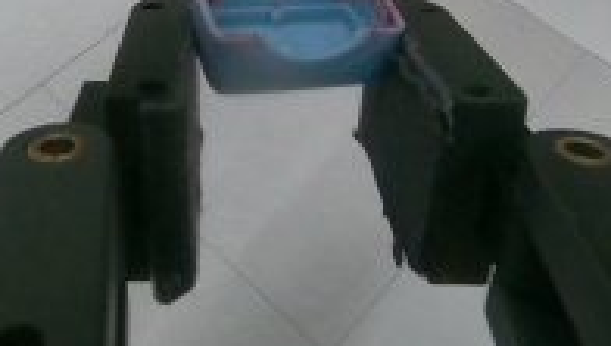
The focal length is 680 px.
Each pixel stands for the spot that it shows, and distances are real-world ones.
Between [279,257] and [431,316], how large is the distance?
33 millimetres

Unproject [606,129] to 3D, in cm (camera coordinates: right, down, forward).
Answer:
(7.1, -1.1, 16.9)

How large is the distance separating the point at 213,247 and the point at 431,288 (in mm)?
46

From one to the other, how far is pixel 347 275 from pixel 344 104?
0.043m

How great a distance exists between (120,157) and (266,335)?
0.075 metres

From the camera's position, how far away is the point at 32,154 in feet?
0.230

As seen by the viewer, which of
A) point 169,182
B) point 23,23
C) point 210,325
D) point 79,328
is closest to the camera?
point 79,328

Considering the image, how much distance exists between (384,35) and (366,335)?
0.253 ft

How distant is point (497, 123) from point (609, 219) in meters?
0.014

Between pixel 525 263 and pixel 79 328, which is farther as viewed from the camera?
pixel 525 263

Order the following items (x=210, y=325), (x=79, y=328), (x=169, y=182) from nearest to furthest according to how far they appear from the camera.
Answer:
1. (x=79, y=328)
2. (x=169, y=182)
3. (x=210, y=325)

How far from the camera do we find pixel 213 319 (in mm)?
139

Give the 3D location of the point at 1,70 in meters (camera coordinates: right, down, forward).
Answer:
(-0.076, -0.025, 0.160)

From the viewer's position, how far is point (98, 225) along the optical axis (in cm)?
6.1

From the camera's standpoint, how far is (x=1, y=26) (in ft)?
0.545

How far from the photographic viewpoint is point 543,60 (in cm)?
17.7

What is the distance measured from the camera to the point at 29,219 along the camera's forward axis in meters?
0.061

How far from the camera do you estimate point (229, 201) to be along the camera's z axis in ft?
0.494

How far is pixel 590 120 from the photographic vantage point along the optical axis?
0.557 feet

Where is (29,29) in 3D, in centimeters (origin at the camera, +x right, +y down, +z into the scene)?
(-7.1, -3.7, 16.7)

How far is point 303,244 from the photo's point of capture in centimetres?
14.8

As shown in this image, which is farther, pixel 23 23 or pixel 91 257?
pixel 23 23
